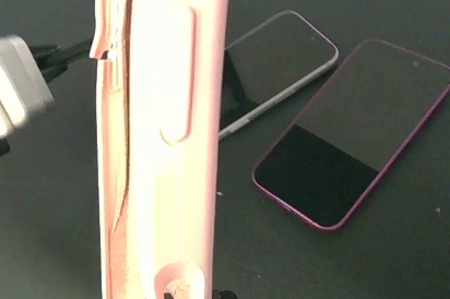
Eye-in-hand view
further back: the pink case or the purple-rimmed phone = The purple-rimmed phone
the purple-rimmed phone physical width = 73 millimetres
